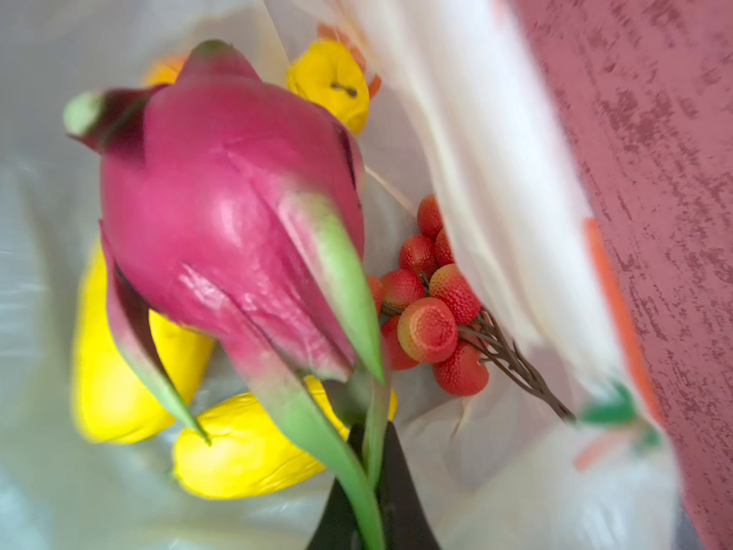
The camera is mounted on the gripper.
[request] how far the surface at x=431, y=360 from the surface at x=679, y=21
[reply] My estimate is 414 mm.
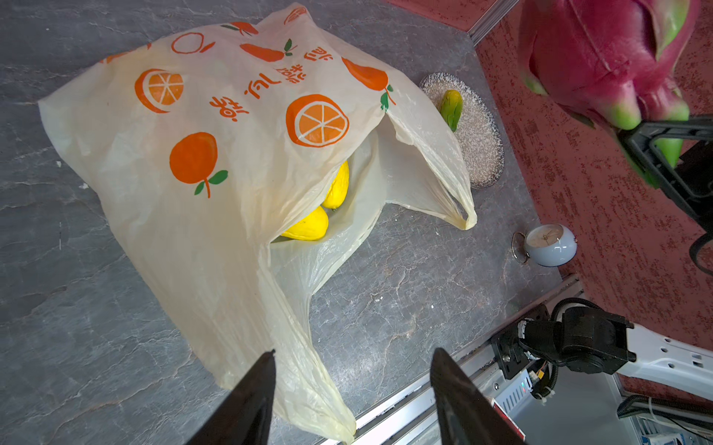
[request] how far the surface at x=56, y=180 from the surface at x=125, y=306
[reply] My estimate is 134 mm.
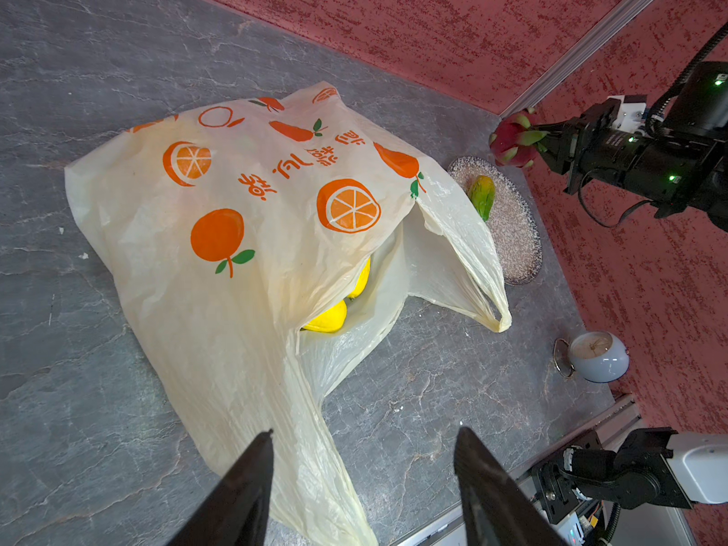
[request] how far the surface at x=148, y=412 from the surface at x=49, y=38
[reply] My estimate is 387 mm.
